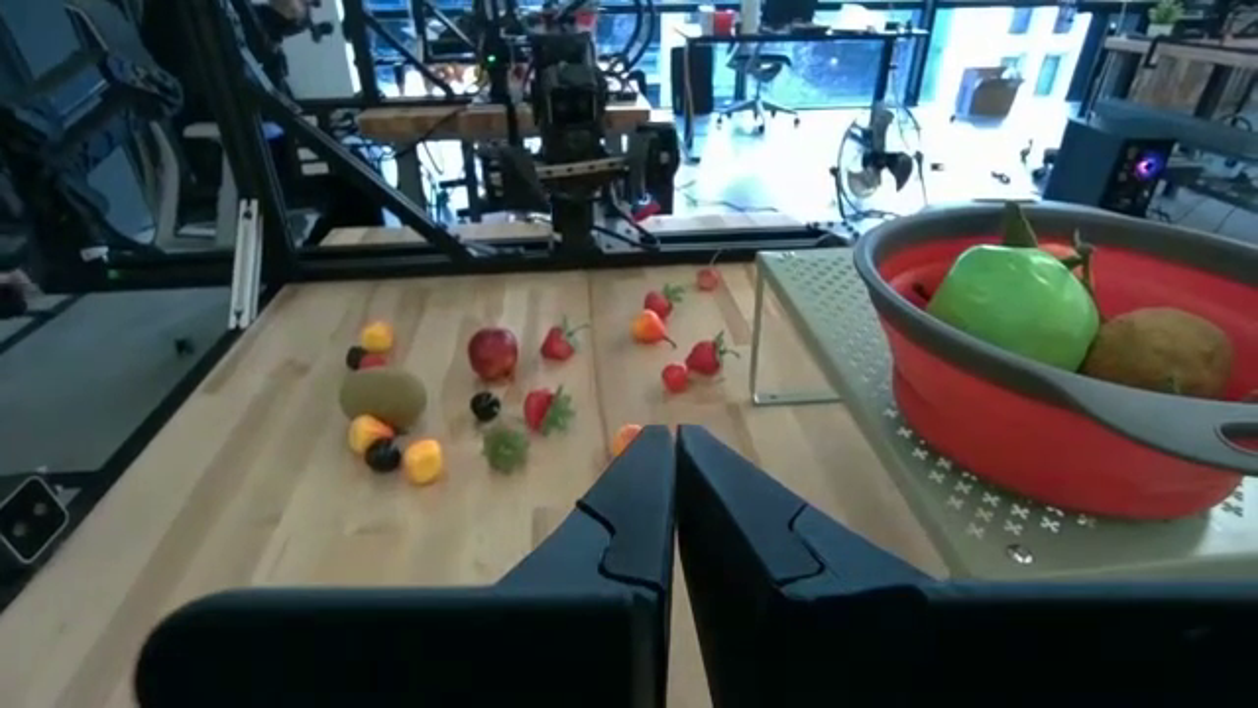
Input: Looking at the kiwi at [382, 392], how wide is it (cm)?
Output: 4.2 centimetres
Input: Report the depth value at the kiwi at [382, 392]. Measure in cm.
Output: 51.4 centimetres
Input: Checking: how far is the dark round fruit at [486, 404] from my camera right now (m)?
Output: 0.534 metres
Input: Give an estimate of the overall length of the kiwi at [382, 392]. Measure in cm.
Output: 6.7 centimetres
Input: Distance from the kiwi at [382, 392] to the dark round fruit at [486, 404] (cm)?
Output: 8.3 centimetres
